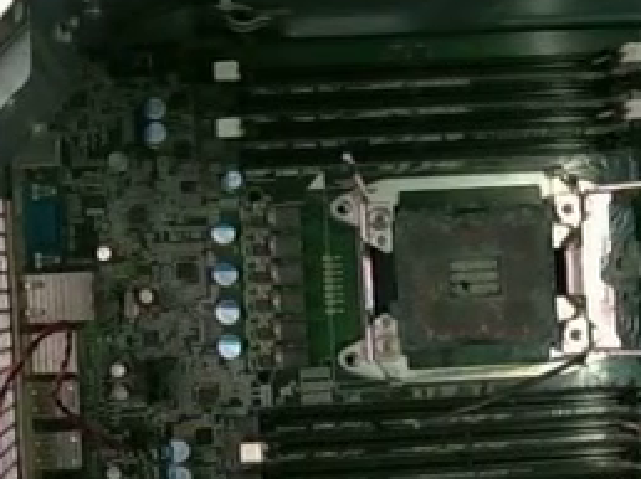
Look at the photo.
distance camera to the green motherboard at (185, 393):
0.357 m.
the square metal-framed socket at (460, 274) distance from lens:
0.370 m.
closest to lens, pixel (595, 162) or pixel (70, 311):
Pixel (70, 311).
farthest of pixel (483, 53) and pixel (80, 318):
Pixel (483, 53).
pixel (627, 390) distance to camera:
0.374 m.
